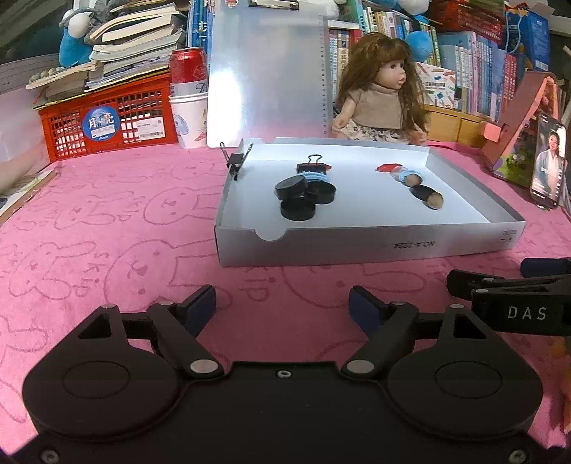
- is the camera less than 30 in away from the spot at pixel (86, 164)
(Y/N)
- Y
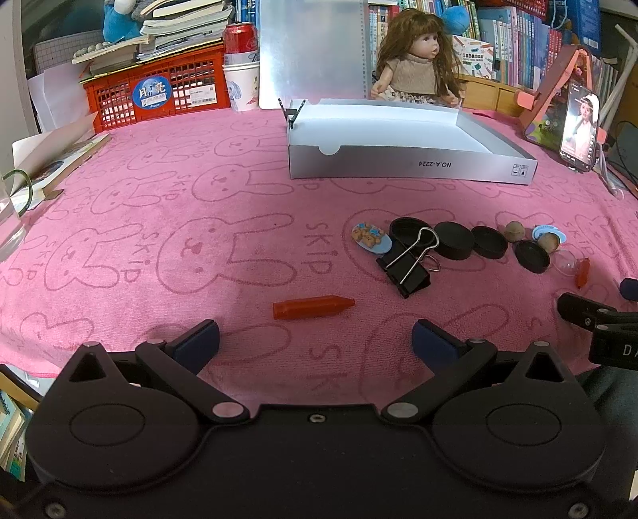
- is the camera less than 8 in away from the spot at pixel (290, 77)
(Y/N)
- N
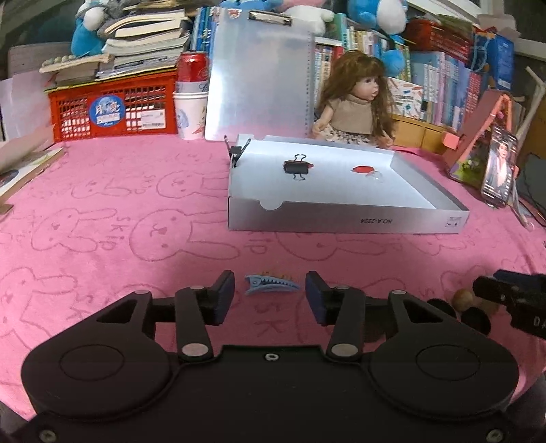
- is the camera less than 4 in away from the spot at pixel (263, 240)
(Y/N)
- N
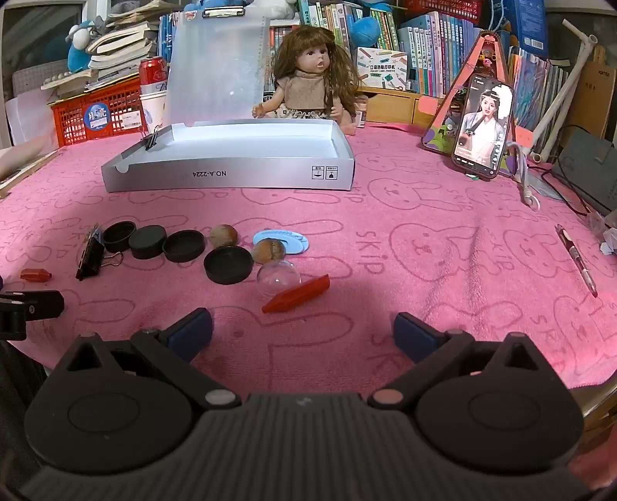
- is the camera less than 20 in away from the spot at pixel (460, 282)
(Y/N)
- Y
